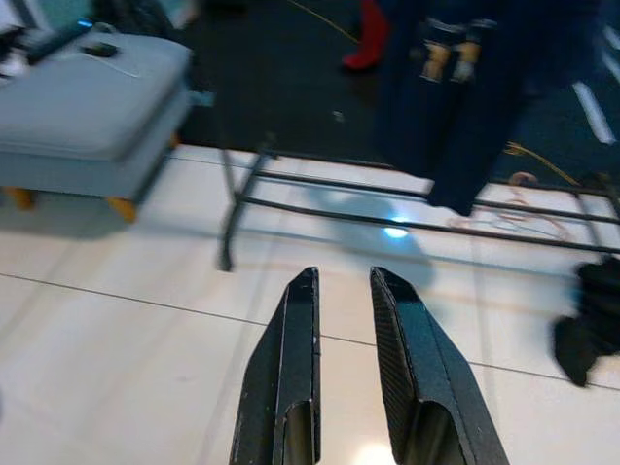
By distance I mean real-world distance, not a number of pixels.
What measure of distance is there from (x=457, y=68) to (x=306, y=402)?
2.110 feet

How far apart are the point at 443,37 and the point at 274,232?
64.9cm

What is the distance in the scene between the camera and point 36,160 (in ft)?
2.955

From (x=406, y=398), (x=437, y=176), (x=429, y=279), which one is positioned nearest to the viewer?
(x=406, y=398)

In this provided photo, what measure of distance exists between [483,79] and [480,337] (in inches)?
22.10

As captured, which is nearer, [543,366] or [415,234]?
[543,366]

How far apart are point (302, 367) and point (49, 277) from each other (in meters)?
1.130

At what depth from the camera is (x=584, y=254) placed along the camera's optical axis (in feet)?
3.329

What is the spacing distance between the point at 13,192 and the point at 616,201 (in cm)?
156.1

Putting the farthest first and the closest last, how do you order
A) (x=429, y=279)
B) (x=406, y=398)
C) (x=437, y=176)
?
(x=429, y=279), (x=437, y=176), (x=406, y=398)

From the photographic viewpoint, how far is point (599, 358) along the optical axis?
827 millimetres

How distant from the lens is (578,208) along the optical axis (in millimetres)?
1111

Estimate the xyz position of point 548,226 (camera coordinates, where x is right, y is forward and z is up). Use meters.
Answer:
(0.651, 1.070, 0.018)

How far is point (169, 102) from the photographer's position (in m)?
1.074

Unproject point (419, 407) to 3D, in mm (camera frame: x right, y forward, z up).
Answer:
(19, 70, -31)

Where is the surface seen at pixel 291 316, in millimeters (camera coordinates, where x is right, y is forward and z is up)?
(-4, 84, -18)

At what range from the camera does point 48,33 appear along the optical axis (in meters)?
1.112

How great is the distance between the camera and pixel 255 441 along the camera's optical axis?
6.3 cm

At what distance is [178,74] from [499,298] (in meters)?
1.011

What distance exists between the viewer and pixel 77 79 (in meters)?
0.954

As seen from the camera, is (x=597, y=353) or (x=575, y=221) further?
(x=575, y=221)

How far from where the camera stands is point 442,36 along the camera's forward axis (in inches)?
22.94

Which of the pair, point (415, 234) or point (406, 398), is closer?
point (406, 398)
